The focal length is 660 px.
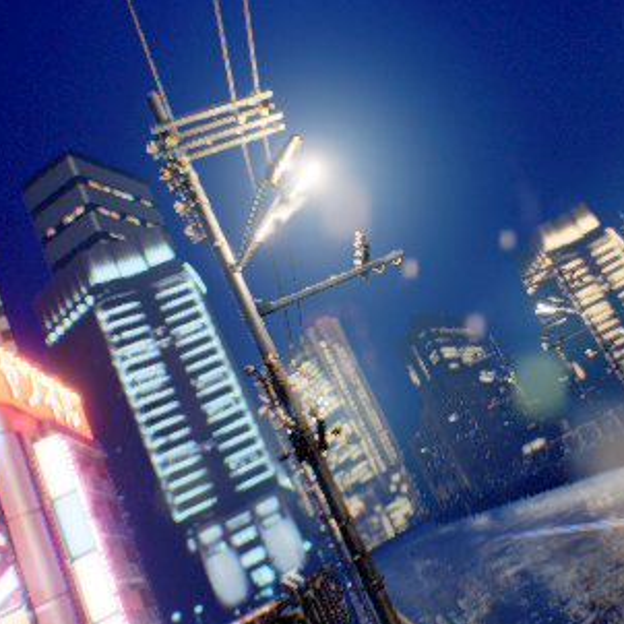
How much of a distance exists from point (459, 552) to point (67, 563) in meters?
20.3

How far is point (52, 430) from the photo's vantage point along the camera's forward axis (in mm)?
44354

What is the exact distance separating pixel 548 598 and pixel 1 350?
37725 millimetres

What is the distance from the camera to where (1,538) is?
36508mm

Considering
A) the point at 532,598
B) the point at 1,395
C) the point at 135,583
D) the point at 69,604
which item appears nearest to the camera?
the point at 532,598

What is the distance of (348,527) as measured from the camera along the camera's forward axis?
323 inches

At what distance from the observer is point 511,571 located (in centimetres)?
1859

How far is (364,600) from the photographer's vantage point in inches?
888

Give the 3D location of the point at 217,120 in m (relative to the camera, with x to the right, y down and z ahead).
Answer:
(-1.30, -2.94, 10.52)

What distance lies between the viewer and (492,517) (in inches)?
1750

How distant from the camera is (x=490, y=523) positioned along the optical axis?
40.1m

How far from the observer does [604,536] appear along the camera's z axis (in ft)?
51.7

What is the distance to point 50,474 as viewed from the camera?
4011 cm

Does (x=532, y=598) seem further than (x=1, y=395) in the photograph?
No

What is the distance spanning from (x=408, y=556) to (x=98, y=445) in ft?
83.2

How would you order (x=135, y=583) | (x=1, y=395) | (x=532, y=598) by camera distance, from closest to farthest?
(x=532, y=598) < (x=1, y=395) < (x=135, y=583)

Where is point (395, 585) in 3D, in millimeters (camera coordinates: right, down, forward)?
(4714, 14273, 34669)

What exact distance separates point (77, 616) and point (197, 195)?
109 feet

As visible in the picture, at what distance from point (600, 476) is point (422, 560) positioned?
567 inches

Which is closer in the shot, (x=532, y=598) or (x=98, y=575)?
(x=532, y=598)

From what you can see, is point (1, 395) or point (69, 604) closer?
point (69, 604)

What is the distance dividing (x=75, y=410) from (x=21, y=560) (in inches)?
648

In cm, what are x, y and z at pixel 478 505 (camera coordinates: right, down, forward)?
(1653, 1867, 6239)
